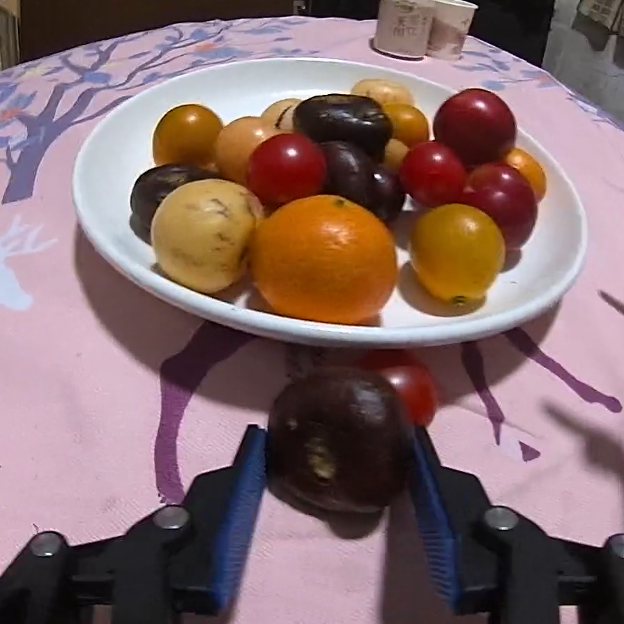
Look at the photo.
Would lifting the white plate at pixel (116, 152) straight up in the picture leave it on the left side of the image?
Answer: yes
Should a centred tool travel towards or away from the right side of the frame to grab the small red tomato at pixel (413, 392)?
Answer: towards
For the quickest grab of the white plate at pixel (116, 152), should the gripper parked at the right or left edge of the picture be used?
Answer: left
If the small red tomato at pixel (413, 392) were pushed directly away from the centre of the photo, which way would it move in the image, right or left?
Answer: right
